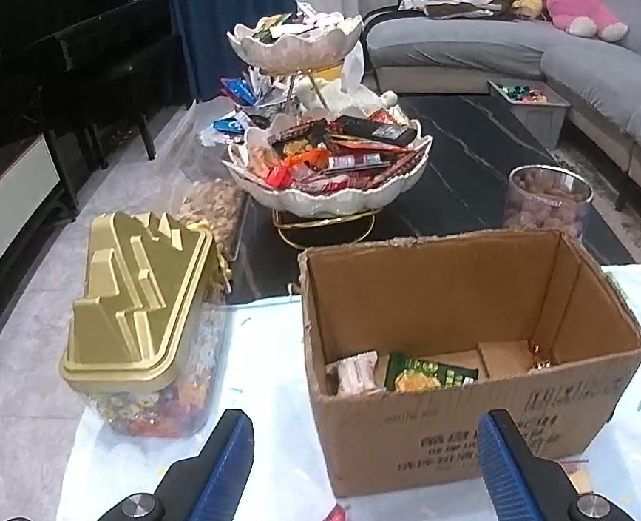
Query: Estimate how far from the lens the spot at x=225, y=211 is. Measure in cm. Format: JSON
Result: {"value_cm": 68.1}
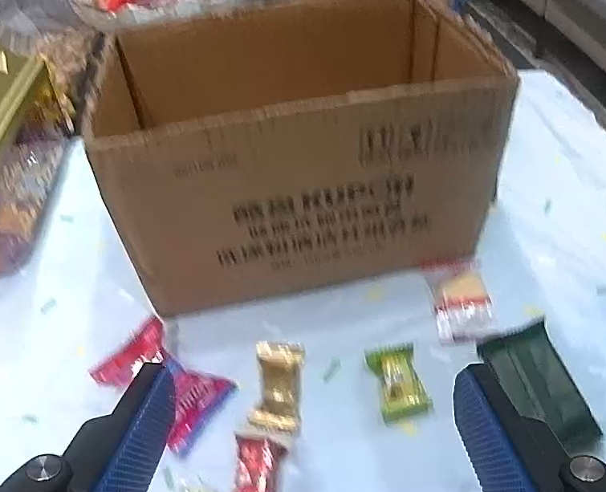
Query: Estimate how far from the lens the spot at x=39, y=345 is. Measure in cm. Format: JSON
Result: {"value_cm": 32.1}
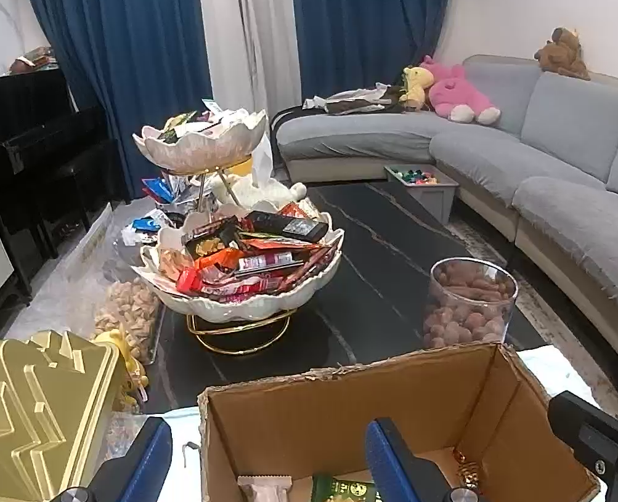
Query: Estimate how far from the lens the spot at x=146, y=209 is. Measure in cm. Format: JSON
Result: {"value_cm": 221.2}
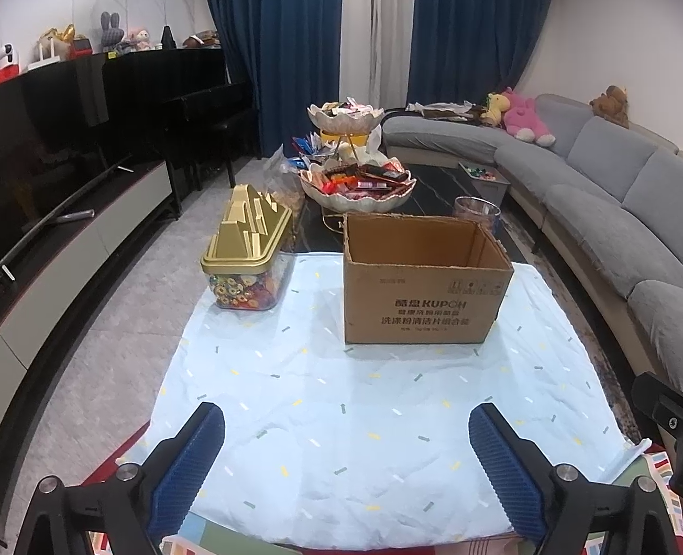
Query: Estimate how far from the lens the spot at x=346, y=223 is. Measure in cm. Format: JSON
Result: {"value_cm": 50.0}
